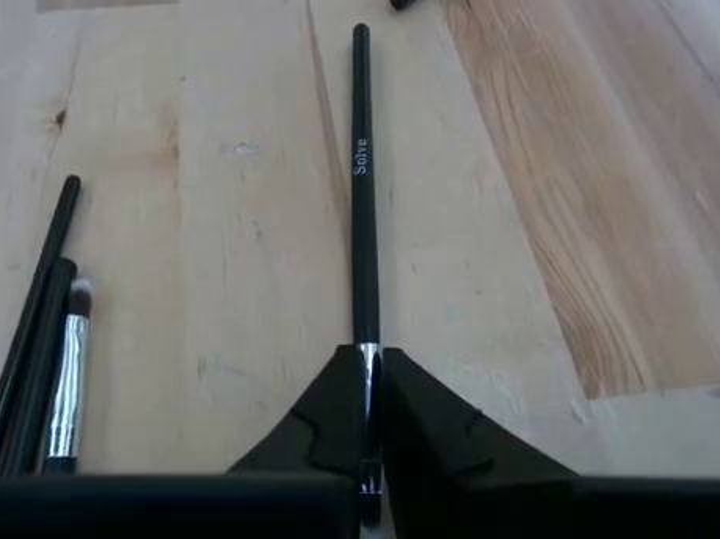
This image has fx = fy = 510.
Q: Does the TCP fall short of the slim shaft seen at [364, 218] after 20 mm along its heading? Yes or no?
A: no
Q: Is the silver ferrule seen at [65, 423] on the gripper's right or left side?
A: Left!
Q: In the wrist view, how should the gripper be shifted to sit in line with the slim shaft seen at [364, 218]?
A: Approximately 2 mm left and 31 mm up.
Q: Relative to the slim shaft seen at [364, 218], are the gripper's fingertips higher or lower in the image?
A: The gripper's fingertips are lower in the image.
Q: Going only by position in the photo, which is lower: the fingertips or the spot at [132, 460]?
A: The spot at [132, 460] is lower in the photo.
